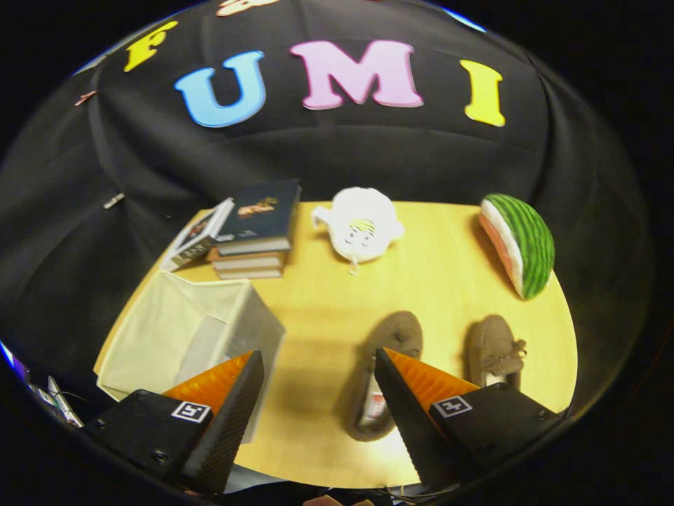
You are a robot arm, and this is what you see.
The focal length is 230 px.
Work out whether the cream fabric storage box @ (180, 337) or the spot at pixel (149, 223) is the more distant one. the spot at pixel (149, 223)
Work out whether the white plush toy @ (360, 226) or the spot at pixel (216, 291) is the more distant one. the white plush toy @ (360, 226)
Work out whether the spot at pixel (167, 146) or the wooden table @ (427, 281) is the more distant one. the spot at pixel (167, 146)
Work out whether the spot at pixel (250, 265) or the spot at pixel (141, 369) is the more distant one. the spot at pixel (250, 265)
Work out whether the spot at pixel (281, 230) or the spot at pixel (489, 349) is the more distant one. the spot at pixel (281, 230)
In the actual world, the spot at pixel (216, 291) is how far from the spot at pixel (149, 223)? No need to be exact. approx. 933 mm
